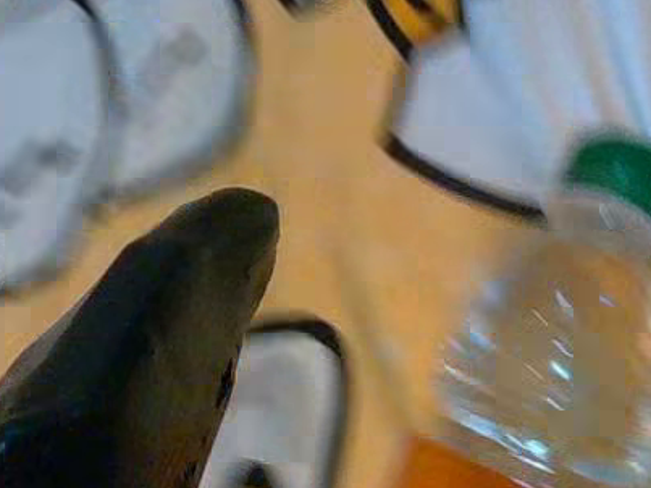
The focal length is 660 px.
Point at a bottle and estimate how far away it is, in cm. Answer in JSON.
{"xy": [588, 406], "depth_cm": 16.1}
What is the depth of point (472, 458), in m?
0.164
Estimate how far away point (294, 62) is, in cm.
25.5
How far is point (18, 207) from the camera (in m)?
0.275
